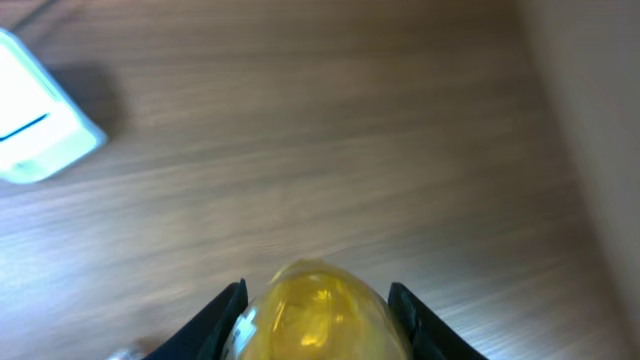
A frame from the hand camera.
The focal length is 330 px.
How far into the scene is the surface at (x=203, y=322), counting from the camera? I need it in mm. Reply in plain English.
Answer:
Along the camera's viewing axis, the surface at (x=203, y=322) is 68 mm out.
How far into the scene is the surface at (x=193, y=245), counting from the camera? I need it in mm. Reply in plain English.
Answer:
Along the camera's viewing axis, the surface at (x=193, y=245) is 377 mm out.
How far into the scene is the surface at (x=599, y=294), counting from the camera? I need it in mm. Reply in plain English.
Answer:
Along the camera's viewing axis, the surface at (x=599, y=294) is 494 mm out.
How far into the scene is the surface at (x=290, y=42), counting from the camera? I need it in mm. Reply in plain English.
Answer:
Along the camera's viewing axis, the surface at (x=290, y=42) is 447 mm out.
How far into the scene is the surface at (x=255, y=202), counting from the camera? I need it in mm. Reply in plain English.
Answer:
Along the camera's viewing axis, the surface at (x=255, y=202) is 401 mm out.
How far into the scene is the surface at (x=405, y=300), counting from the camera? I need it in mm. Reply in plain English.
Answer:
Along the camera's viewing axis, the surface at (x=405, y=300) is 79 mm out.
